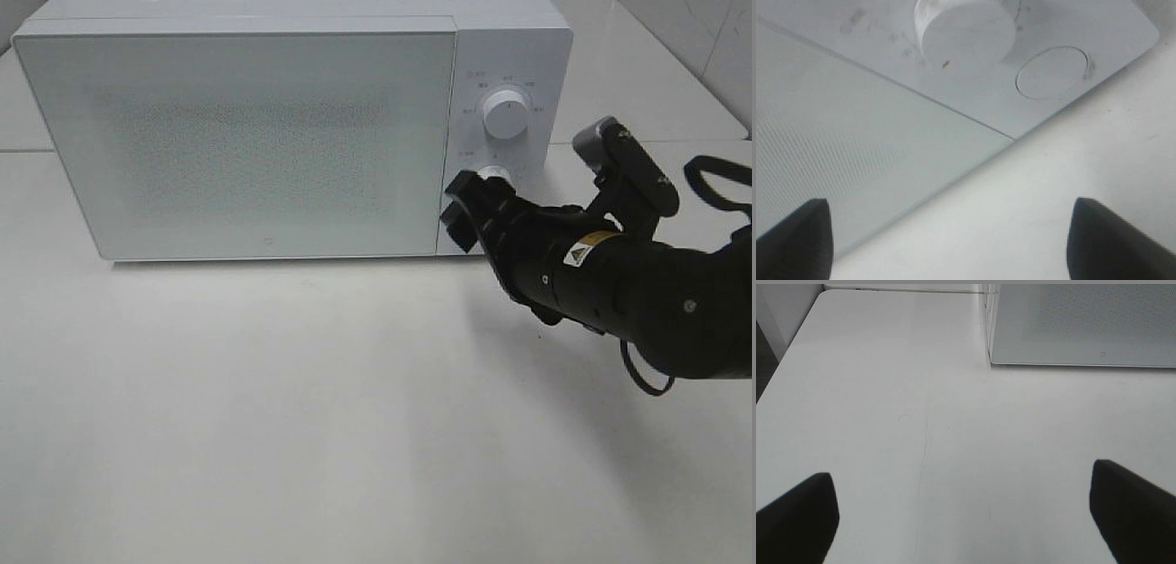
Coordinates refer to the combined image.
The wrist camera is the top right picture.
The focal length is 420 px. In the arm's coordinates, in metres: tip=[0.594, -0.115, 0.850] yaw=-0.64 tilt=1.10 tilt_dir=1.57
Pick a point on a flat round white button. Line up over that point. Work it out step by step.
Flat round white button: at (1051, 72)
Spot straight below the gripper: (1129, 258)
Gap right in the image ≈ -0.005 m
Gap up in the image ≈ 0.084 m
Image right, in the arm's axes = (cos(yaw), sin(yaw)) = (cos(-0.64), sin(-0.64)) = (0.802, -0.597)
Image up, in the arm's axes = (-sin(yaw), cos(yaw)) = (0.597, 0.802)
Move = gap right × image right + gap up × image up = -0.005 × (0.802, -0.597) + 0.084 × (0.597, 0.802) = (0.046, 0.070) m
Goal = tip + move = (0.594, -0.115) + (0.046, 0.070) = (0.640, -0.045) m
Distance to move = √(0.046² + 0.070²) = 0.084 m
Already lined up (within 0.02 m)? 0.084 ≥ 0.02, so no
